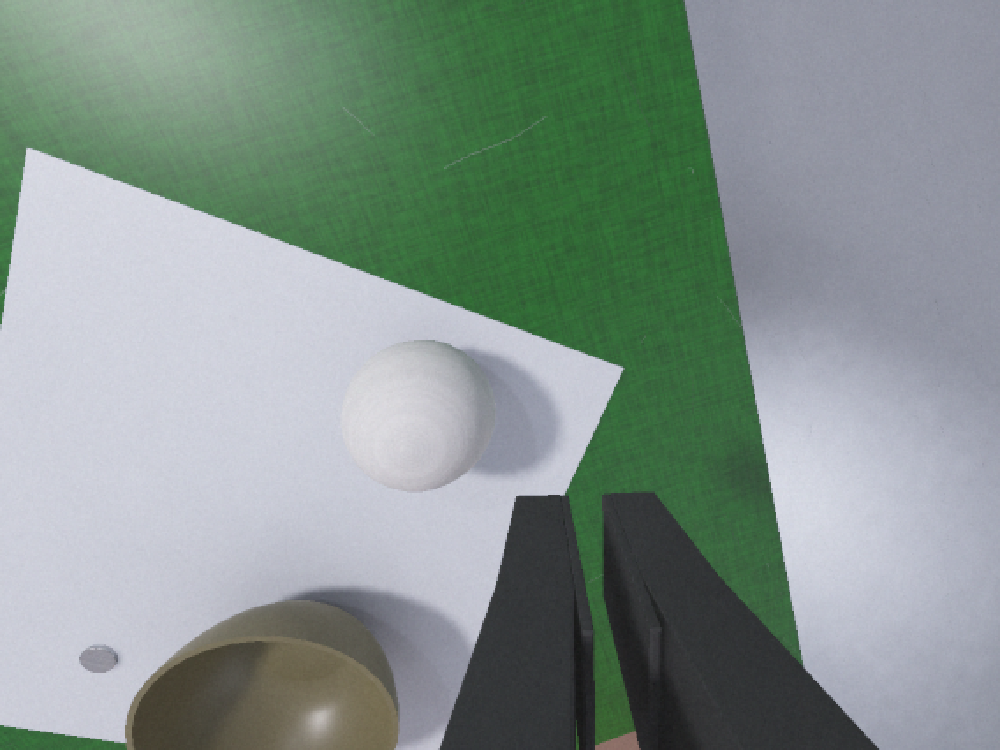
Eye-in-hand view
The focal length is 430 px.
In this image, the coin sits on the gripper's left.
In this image, the bowl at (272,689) sits on the gripper's left.
In this image, the point at (74,74) sits on the gripper's left.
In this image, the point at (90,437) sits on the gripper's left.
In tool coordinates, the vertical delta from the gripper's pointing axis to the bowl is 19.2 cm down.
Along the gripper's pointing direction, the bowl lies ahead of the fingertips by 15.5 cm.
In this camera frame, the fingers aim at the coin once they move down.
